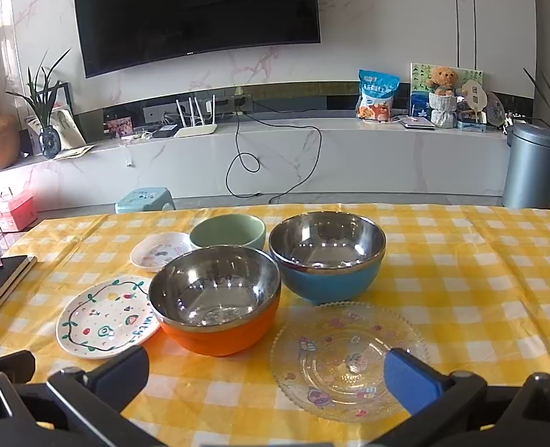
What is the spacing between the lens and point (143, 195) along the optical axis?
5.038 feet

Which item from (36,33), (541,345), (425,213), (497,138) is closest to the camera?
(541,345)

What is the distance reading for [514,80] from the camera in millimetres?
1602

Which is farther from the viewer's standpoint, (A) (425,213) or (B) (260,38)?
(B) (260,38)

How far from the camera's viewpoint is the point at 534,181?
136.4 cm

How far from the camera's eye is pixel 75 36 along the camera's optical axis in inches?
66.62

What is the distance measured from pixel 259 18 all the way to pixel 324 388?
1.69 meters

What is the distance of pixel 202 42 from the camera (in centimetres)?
163.5

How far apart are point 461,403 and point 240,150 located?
5.548 ft

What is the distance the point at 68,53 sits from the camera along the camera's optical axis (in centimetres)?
174.5

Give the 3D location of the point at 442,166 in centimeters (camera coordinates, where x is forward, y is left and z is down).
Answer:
(163.2, -81.1, -29.2)

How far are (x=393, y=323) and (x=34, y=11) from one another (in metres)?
2.49

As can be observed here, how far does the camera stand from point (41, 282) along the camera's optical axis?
0.51 metres

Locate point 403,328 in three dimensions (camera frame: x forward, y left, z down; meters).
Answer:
(0.372, -0.142, 0.113)

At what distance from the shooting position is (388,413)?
279mm

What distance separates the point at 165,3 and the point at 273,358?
1808 mm

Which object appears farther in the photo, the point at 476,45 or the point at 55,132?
the point at 55,132

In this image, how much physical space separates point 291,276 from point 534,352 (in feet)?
0.95

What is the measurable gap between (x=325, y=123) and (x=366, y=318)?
1459mm

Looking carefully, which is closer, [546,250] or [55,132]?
[546,250]

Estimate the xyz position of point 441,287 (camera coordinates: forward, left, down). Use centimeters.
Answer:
(42.9, -21.3, 7.7)

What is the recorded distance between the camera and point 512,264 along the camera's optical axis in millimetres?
457

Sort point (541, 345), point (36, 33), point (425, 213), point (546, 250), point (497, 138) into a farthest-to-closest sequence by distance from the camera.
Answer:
point (36, 33) > point (497, 138) > point (425, 213) > point (546, 250) > point (541, 345)
